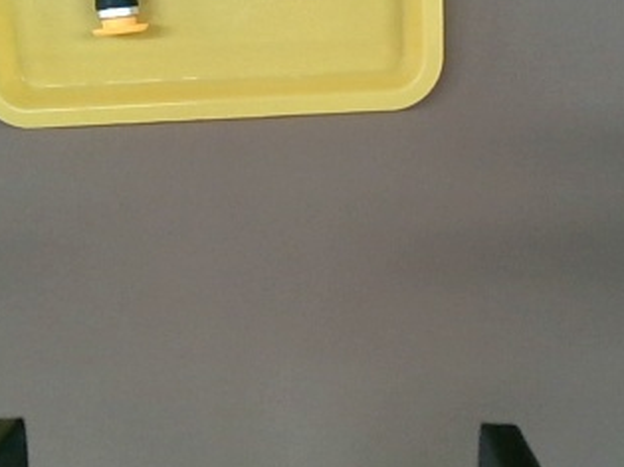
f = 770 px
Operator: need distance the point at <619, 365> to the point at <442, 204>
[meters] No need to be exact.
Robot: 0.21
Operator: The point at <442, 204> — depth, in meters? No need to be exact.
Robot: 0.60
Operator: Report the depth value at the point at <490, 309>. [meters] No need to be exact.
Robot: 0.63
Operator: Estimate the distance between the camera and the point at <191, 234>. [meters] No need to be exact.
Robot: 0.61
